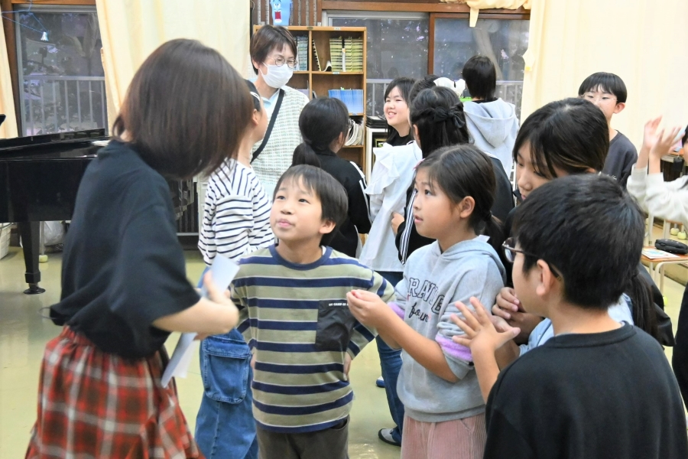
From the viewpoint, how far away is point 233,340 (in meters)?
1.88

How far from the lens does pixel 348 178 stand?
98.3 inches

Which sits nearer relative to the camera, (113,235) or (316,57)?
(113,235)

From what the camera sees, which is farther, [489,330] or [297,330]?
[297,330]

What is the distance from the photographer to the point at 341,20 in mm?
6109

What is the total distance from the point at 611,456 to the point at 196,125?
0.85 meters

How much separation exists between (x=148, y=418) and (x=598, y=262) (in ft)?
2.66

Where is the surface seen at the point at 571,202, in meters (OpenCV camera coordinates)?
(0.36, -0.04, 1.01)

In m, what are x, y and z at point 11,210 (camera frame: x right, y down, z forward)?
(-1.85, -0.10, 3.58)

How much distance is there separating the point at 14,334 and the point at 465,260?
10.9 ft

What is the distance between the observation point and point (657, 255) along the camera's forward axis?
3.75 metres

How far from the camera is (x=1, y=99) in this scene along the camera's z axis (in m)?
5.47

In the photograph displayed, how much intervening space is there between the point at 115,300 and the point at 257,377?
73 centimetres

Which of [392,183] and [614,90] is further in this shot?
[614,90]

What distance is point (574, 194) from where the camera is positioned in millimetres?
1017

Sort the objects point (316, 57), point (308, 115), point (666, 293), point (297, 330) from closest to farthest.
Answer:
point (297, 330) < point (308, 115) < point (666, 293) < point (316, 57)

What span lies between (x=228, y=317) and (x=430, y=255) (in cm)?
68

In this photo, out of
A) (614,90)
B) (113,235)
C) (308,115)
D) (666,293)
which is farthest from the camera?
(666,293)

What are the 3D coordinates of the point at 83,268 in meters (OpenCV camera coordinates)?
(-0.44, 0.07, 1.09)

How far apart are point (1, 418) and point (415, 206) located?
227 centimetres

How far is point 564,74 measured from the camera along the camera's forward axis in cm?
594

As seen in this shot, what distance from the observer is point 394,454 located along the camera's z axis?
252 cm

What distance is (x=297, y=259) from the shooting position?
166cm
